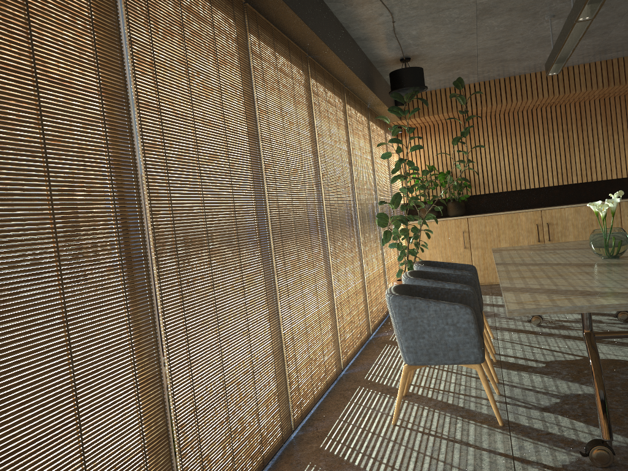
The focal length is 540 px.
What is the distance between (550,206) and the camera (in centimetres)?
962

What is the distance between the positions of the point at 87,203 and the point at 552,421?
321cm

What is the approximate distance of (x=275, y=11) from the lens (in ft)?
13.1

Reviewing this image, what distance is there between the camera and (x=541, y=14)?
237 inches

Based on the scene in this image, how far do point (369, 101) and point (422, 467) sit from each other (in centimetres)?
546

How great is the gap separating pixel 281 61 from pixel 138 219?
2.51 meters

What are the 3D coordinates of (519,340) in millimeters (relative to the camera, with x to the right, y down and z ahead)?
(2186, 1111, 5778)

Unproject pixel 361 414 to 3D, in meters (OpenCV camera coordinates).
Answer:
(0.36, 1.36, 4.15)

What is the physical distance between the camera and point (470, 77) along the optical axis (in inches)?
343

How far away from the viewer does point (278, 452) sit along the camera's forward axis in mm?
3617

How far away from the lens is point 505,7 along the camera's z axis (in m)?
5.69

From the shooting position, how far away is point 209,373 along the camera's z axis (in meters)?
2.82

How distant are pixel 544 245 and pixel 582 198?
4402mm

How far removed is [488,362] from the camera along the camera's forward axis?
15.0 ft

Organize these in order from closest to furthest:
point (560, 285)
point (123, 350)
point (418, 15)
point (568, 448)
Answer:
point (123, 350) < point (568, 448) < point (560, 285) < point (418, 15)

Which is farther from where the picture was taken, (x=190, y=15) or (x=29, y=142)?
(x=190, y=15)

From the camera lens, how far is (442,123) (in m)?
10.6

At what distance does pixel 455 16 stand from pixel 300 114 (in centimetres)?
232

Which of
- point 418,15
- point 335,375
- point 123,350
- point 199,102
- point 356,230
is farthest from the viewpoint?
point 356,230

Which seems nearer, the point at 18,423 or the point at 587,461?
the point at 18,423

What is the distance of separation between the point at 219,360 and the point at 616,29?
6797 mm

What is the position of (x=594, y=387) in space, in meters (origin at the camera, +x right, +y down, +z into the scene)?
(1.59, 0.86, 3.08)
